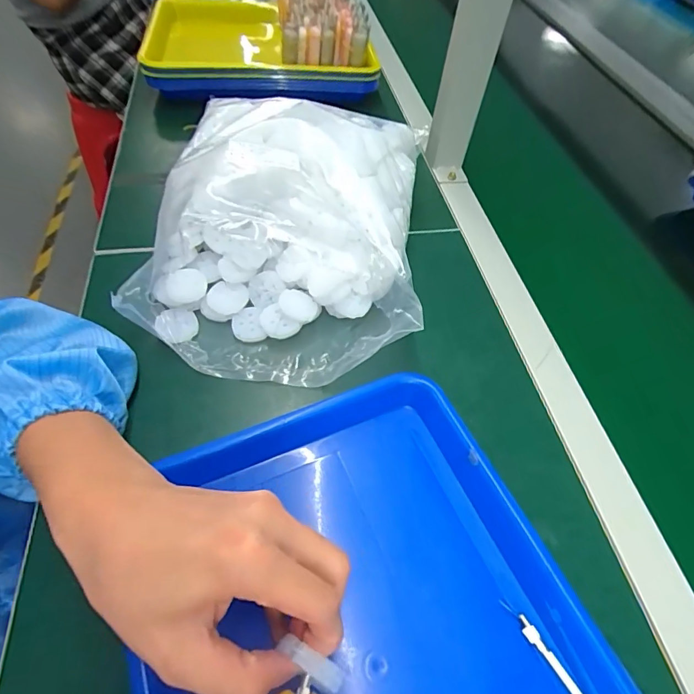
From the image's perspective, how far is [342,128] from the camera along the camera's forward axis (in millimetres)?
448

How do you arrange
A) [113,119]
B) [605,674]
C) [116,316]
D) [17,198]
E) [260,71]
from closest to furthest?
[605,674], [116,316], [260,71], [113,119], [17,198]

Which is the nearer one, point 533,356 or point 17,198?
point 533,356

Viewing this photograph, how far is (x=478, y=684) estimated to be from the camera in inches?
9.98

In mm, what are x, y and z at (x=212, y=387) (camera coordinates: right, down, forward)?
(-113, 34, 363)

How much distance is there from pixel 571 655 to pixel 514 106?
557 millimetres

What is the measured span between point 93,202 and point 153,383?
1324 millimetres

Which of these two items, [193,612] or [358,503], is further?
[358,503]

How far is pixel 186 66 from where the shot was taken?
62.9 cm

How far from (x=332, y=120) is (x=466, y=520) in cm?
40.6

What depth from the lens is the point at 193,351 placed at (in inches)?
14.64

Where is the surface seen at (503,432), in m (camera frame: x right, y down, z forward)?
(0.127, 0.069, 0.350)

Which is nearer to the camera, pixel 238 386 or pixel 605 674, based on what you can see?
pixel 605 674

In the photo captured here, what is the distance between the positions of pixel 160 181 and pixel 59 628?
1.501ft

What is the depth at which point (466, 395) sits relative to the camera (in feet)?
1.205

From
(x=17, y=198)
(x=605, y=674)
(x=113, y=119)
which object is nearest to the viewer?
(x=605, y=674)

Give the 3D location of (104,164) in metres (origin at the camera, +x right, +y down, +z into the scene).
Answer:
(-0.700, -0.527, 1.242)

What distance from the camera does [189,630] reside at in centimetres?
19.1

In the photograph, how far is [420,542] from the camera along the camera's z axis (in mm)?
296

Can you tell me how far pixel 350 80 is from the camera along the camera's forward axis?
632 mm

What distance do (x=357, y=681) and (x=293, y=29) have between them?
2.515ft

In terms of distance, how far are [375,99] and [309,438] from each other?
0.590 m

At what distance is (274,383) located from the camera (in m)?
0.365
